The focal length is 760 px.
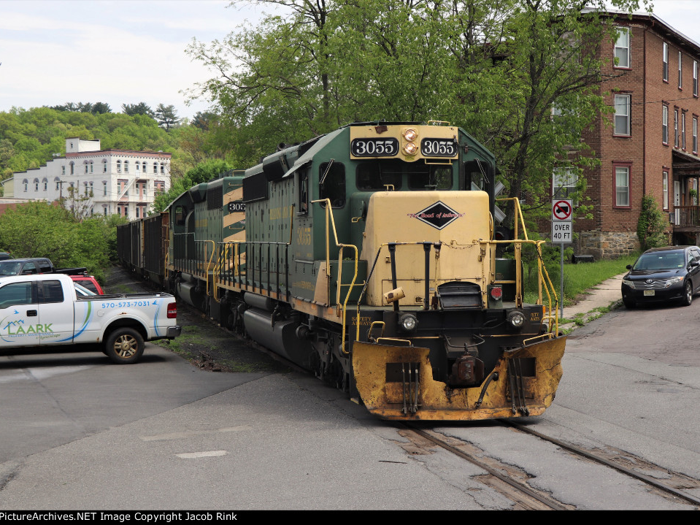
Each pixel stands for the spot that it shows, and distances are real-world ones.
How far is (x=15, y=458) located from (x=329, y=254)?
4700 millimetres

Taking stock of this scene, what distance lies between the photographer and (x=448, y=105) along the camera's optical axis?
64.8 ft

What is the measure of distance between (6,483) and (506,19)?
19.5 meters

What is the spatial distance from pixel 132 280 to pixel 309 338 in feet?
99.2

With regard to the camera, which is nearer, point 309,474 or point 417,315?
point 309,474

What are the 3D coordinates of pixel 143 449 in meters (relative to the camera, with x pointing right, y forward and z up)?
(-2.34, 8.59, -2.12)

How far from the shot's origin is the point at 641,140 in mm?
36328

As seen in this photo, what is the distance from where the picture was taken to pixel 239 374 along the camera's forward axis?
46.6 feet

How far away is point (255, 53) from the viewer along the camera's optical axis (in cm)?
3095

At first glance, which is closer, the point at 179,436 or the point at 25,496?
the point at 25,496

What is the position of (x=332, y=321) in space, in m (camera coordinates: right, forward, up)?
(-0.25, 10.62, -0.83)

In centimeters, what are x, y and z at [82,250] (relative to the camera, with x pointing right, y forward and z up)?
(-1421, 4036, 62)

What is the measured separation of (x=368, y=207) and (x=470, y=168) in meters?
1.90

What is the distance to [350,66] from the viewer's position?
71.8ft

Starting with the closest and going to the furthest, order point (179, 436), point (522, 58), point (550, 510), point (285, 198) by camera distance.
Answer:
point (550, 510) → point (179, 436) → point (285, 198) → point (522, 58)

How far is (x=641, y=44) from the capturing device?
35768 millimetres

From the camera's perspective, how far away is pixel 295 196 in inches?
485

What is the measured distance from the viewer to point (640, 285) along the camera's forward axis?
21.9 metres

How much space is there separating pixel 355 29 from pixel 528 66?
541cm

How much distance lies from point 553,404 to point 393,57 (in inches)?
502

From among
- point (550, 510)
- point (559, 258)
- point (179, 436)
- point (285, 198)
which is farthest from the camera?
point (559, 258)

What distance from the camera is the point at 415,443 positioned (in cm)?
863

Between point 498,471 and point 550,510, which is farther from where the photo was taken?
point 498,471
